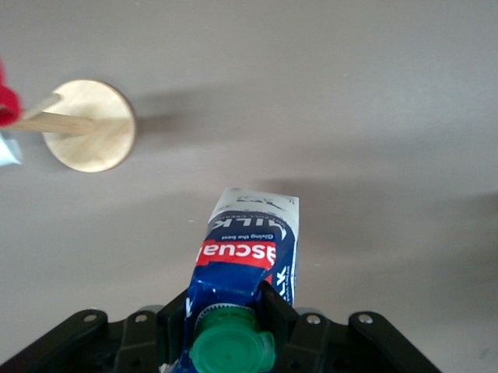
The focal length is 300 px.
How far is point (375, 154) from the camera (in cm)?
42.5
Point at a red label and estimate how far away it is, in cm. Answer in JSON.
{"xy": [250, 252], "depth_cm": 14.6}
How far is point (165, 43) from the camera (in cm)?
40.2
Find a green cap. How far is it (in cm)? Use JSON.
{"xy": [230, 345], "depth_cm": 11.5}
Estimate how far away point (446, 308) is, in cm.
46.2
